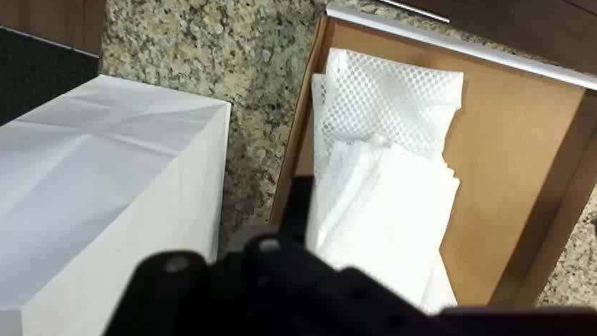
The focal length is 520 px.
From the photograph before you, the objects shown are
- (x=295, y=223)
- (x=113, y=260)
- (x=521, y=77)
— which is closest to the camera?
(x=295, y=223)

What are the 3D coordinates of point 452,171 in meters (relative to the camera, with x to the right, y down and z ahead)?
(0.166, 0.004, 0.548)

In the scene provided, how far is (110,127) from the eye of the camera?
0.491 m

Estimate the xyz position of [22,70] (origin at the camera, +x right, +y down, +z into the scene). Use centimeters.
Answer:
(-75.8, -27.4, 154.7)

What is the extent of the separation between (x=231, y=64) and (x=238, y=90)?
0.029m

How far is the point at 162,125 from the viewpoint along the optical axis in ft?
1.688

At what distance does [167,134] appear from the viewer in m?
0.500

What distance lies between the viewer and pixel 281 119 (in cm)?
59.4

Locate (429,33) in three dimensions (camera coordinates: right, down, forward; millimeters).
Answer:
(126, -130, 486)

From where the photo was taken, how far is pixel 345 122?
53.7 centimetres

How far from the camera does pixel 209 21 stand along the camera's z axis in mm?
562

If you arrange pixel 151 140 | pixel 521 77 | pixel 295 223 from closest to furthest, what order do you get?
pixel 295 223, pixel 151 140, pixel 521 77

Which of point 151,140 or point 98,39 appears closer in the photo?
point 151,140

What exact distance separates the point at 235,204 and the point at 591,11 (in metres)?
0.591

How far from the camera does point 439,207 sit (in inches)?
21.30

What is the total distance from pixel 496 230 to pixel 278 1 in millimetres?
364

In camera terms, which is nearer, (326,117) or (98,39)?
(326,117)

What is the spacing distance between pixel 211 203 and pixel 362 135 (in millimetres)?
195

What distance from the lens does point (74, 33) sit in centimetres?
148.4

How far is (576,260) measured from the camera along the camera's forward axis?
610 millimetres

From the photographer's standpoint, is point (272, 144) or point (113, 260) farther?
point (272, 144)

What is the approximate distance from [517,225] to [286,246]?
0.552m

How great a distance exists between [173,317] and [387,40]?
1.559 ft
